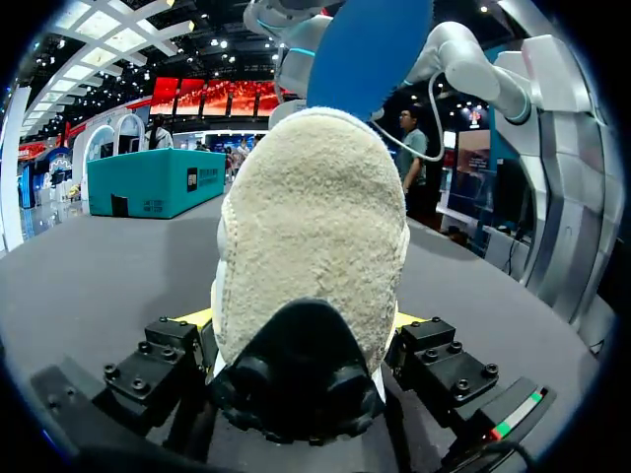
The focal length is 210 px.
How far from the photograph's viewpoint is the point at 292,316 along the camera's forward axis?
0.055 meters

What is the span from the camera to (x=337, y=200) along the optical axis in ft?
0.202

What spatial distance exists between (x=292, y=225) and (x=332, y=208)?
1.3 centimetres

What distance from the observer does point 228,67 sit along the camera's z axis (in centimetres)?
490.4

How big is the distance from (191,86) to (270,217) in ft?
26.090

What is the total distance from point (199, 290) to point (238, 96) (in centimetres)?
727.9

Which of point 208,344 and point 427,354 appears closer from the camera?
point 427,354

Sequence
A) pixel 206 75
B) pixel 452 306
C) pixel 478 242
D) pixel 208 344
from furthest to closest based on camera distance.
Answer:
pixel 206 75, pixel 478 242, pixel 452 306, pixel 208 344

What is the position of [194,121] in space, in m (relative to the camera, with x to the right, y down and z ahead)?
(-3.698, -3.713, 5.378)

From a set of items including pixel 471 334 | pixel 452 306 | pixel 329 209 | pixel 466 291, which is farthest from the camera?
pixel 466 291

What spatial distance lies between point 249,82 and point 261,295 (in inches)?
295.62

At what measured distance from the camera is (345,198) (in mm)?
62

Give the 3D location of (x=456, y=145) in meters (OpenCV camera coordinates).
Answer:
(3.458, -2.075, 3.584)

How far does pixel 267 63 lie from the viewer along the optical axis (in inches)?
201.38

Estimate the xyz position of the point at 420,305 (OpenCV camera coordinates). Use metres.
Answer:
(0.107, 0.068, 0.170)

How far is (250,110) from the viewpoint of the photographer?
567.0cm

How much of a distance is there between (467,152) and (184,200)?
495.6 centimetres

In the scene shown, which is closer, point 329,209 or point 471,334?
point 329,209

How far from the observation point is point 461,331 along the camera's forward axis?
0.129 m

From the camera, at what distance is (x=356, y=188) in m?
0.062

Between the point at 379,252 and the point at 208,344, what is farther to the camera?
the point at 208,344

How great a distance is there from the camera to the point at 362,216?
6.2 cm
